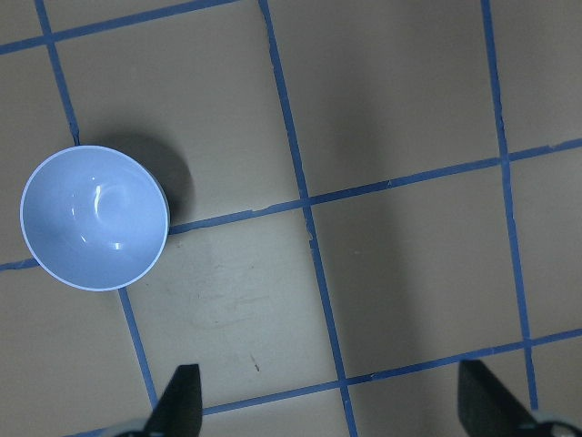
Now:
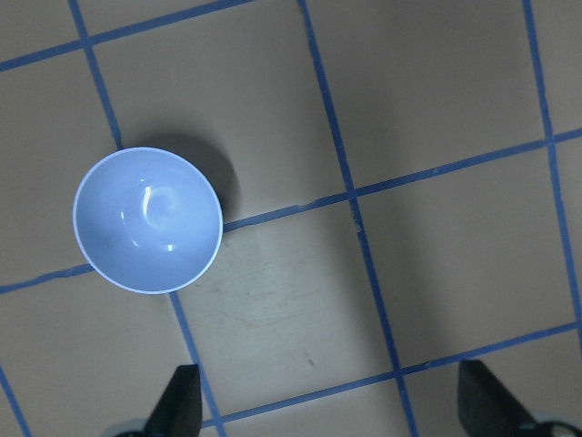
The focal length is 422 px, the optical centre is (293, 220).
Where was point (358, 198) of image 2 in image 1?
[312, 207]
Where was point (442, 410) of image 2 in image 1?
[387, 422]
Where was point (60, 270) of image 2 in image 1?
[11, 262]
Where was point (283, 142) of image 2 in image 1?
[238, 147]
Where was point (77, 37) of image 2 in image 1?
[41, 33]
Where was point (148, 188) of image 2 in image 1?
[99, 187]
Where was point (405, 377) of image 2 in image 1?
[349, 387]
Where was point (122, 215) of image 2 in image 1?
[72, 211]
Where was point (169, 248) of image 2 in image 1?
[117, 246]
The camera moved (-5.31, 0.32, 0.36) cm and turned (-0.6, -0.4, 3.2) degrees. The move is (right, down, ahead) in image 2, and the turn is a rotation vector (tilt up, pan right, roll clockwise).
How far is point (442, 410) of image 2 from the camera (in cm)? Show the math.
Same point in image 1: (387, 422)
Lens distortion: small
Without the rotation = (387, 422) rotated by (0.6, 0.4, -3.2) degrees = (401, 411)
Parallax in x = 401 - 442 = -41 px
Pixels from centre = 401 - 293 = 108 px
Depth = (focal length * move right - pixels from centre * move ahead) / parallax = (422 * (-5.31) - 108 * 0.36) / (-41) = (-2240.82 - 38.88) / (-41) = -2279.7 / (-41) = 55.6 cm
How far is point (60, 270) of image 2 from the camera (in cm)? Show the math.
Same point in image 1: (11, 262)
Lens distortion: small
Without the rotation = (11, 262) rotated by (0.6, 0.4, -3.2) degrees = (18, 273)
Parallax in x = 18 - 60 = -42 px
Pixels from centre = 18 - 293 = -275 px
Depth = (focal length * move right - pixels from centre * move ahead) / parallax = (422 * (-5.31) - (-275) * 0.36) / (-42) = (-2240.82 - (-99)) / (-42) = -2141.82 / (-42) = 51.0 cm
